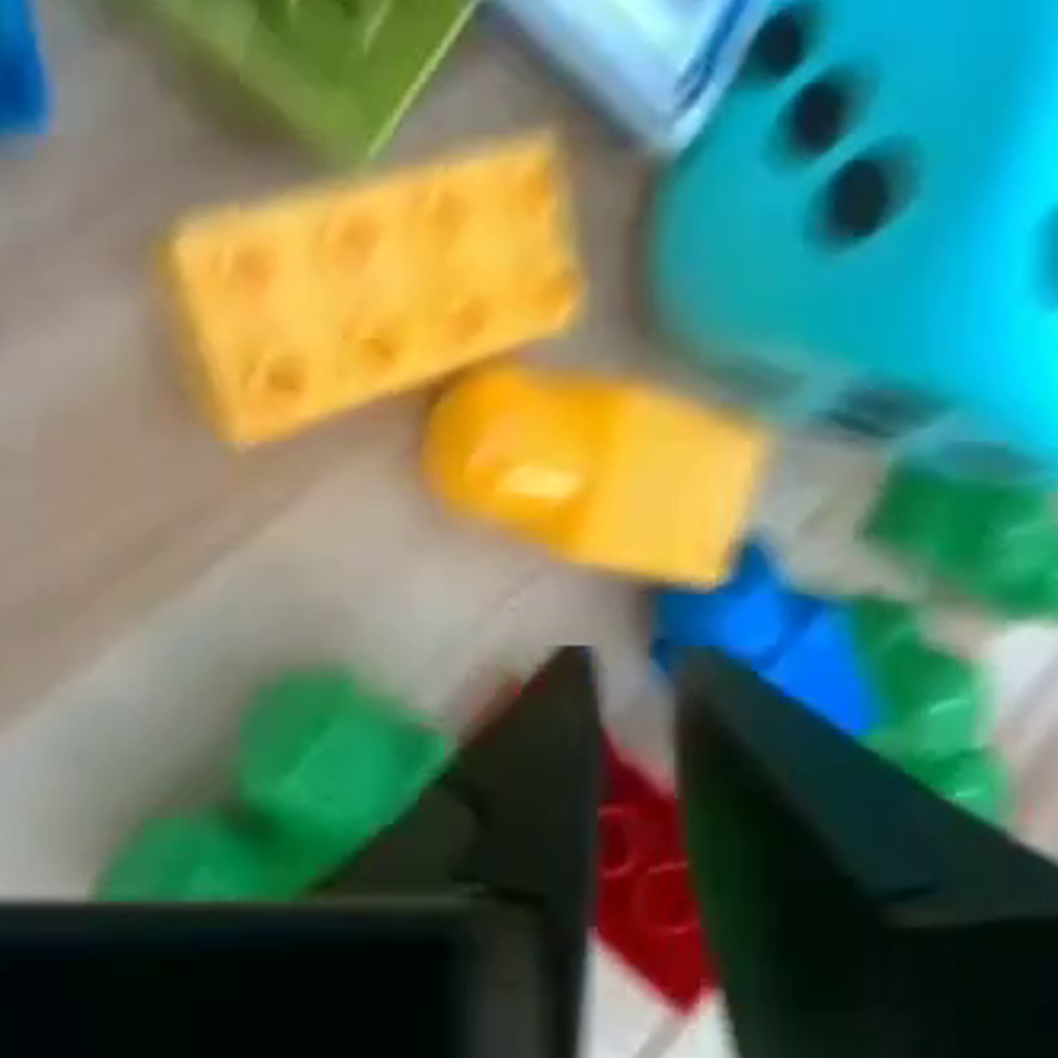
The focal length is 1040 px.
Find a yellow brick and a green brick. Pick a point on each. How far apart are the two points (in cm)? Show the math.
Yellow brick: pixel (372, 282), depth ≈ 15.6 cm
Green brick: pixel (324, 11), depth ≈ 14.4 cm
Gap across the image ≈ 3.6 cm
Depth gap = 15.6 - 14.4 = 1.2 cm
Straight-line distance = √(gap across the image² + depth gap²) = √(3.6² + 1.2²) = 3.8 cm
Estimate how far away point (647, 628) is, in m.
0.233
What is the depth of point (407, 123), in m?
0.173
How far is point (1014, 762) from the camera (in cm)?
34.6
